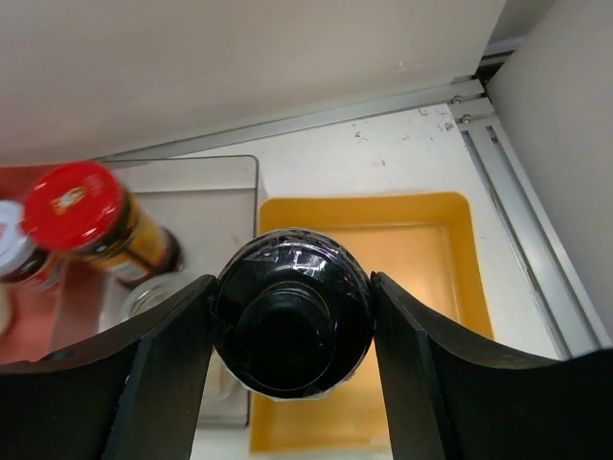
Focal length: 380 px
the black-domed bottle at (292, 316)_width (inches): 2.2
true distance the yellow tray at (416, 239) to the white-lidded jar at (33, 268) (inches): 13.1
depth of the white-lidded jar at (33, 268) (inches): 11.6
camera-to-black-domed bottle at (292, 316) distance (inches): 4.4
